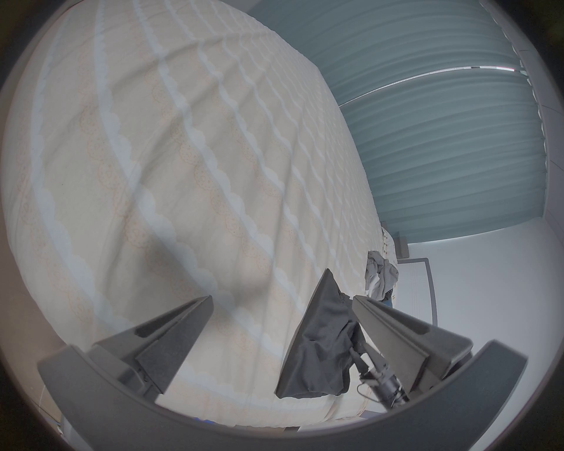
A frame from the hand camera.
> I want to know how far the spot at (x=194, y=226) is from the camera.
120 mm
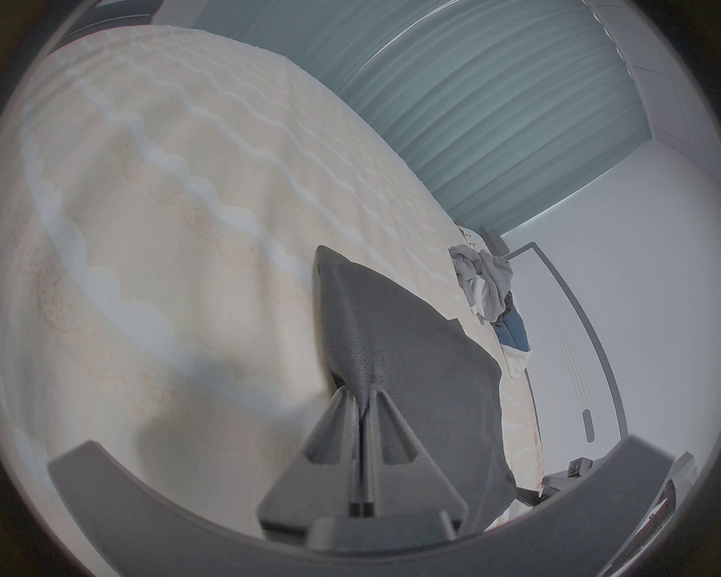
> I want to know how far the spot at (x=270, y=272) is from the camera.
102 mm
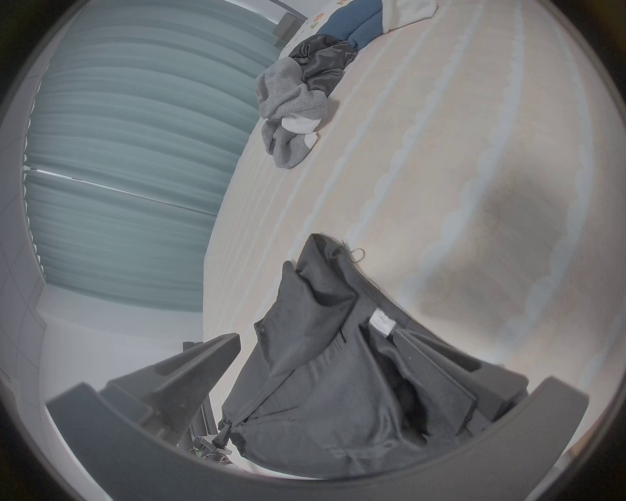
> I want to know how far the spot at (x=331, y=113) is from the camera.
237 mm
